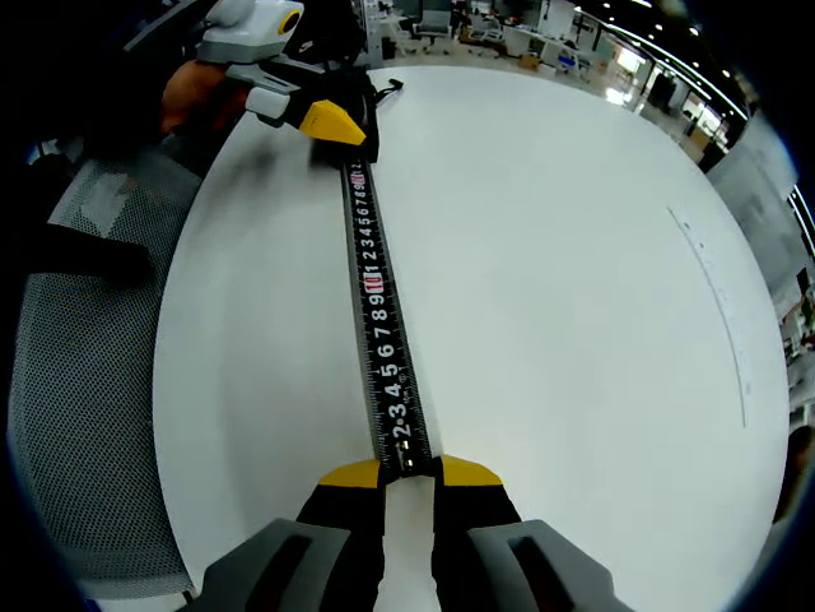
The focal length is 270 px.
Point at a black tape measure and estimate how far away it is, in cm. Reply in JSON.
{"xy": [395, 404], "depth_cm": 11.2}
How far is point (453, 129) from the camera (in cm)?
20.5
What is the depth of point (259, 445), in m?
0.124
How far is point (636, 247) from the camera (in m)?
0.160
